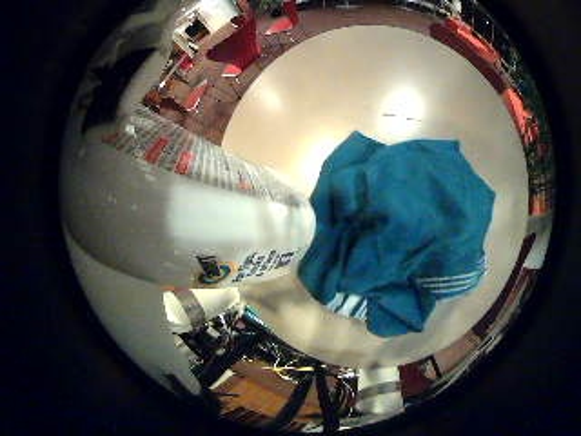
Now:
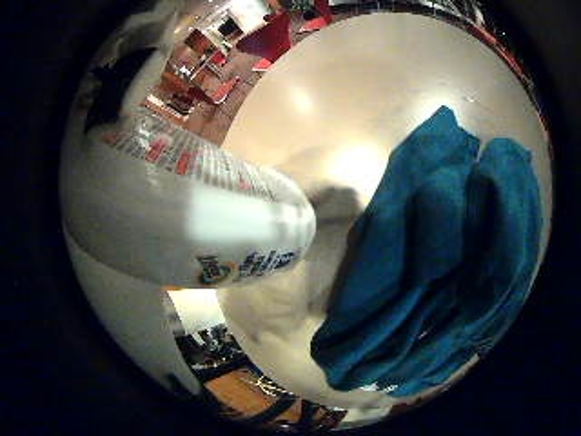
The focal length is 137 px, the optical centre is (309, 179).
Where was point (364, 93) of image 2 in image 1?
[314, 119]
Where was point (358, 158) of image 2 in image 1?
[310, 163]
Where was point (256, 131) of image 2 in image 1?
[245, 148]
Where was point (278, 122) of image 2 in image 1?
[260, 142]
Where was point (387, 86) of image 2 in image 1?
[330, 111]
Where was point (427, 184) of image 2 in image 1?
[337, 174]
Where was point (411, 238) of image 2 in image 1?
[331, 198]
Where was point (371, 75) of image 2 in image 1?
[320, 102]
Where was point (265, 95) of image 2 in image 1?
[247, 118]
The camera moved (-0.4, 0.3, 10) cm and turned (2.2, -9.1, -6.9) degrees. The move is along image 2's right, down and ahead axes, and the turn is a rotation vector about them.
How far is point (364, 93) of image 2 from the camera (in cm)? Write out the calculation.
In image 1: (314, 119)
Lens distortion: too large to triangulate
Depth ≈ 13.7 cm
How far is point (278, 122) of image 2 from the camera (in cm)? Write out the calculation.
In image 1: (260, 142)
Lens distortion: small
With the camera's turn undone = (260, 142) rotated by (-2.2, 9.1, 6.9) degrees = (288, 145)
Shift in y = 145 - 122 = 23 px
Pixels from centre = 145 - 179 = -34 px
Depth = (focal length · move down - pixels from centre · move ahead) / shift = (137 · 0.3 - (-34) · 10) / 23 = (41.1 - (-340)) / 23 = 381.1 / 23 = 16.6 cm
